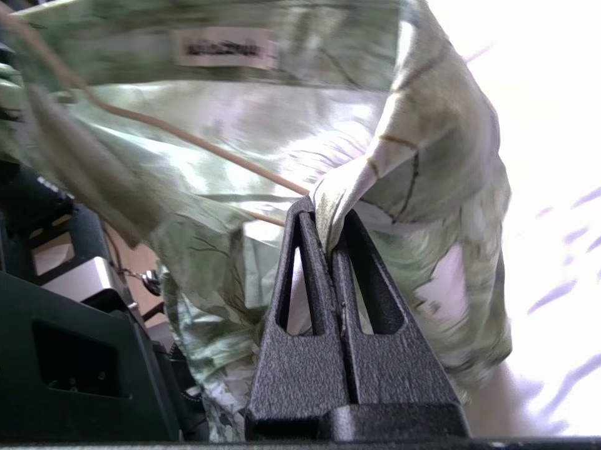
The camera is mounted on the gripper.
Let me know whether pixel (x=544, y=161) is farther from the camera than 20 cm. (yes/no)

Yes

Judging from the image, how far is pixel (x=65, y=280) from pixel (x=32, y=317)? (Unit: cm)

23.1 cm

Quick one: depth of pixel (x=530, y=64)? (Unit: cm)

45.2 cm

What depth would a depth sensor at the camera report for pixel (x=65, y=280)? (Unit: cm)

54.9 cm

depth of pixel (x=486, y=25)
(Unit: cm)

48.6 cm

Let me know the depth of pixel (x=23, y=235). (Unit: cm)

61.2 cm

Relative to pixel (x=32, y=317), how far back does pixel (x=129, y=271) sit? (Unit: cm)

28.3 cm

